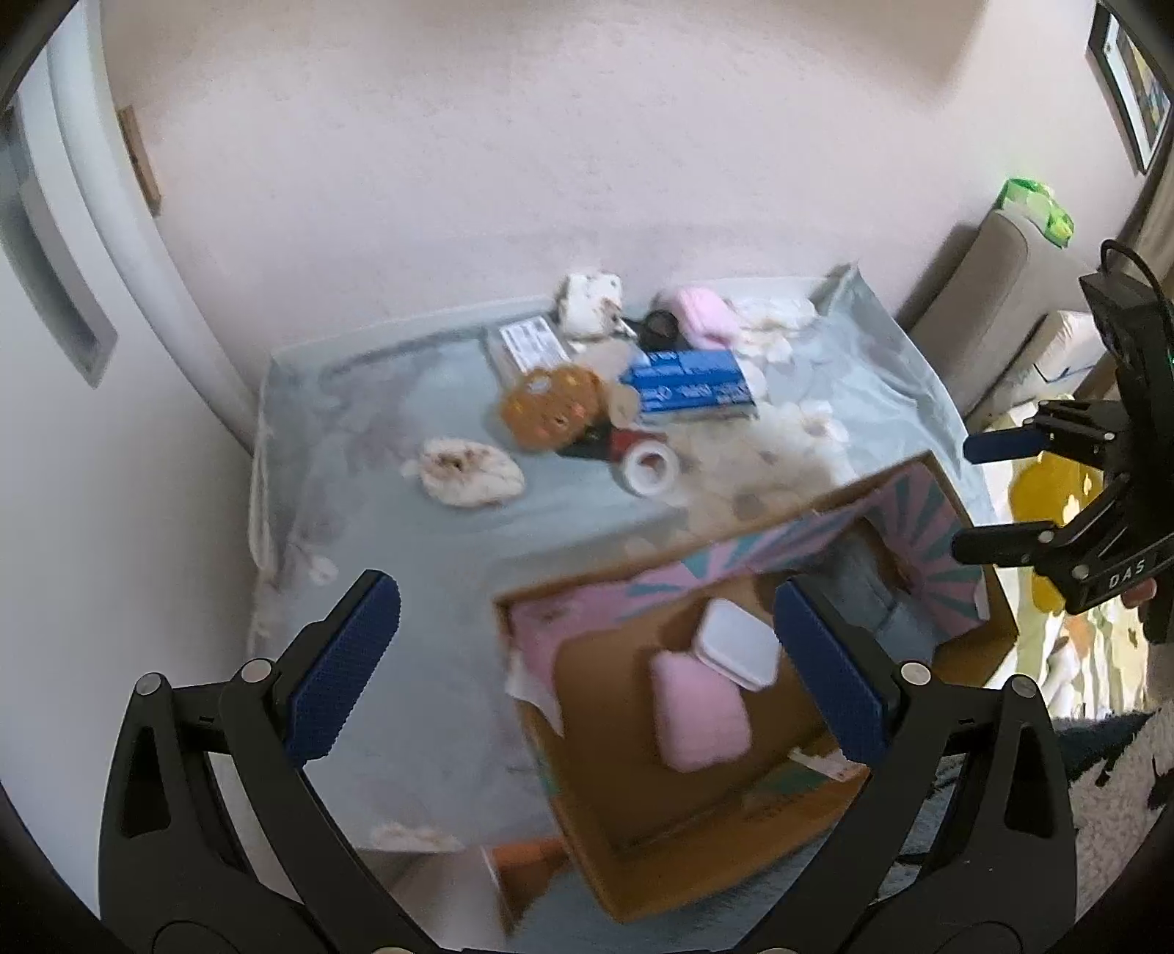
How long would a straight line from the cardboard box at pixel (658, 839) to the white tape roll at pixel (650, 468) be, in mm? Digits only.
276
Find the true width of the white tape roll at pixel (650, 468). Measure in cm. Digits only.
4.4
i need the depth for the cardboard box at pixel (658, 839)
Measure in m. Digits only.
0.214
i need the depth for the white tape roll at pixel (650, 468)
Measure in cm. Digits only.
35.2
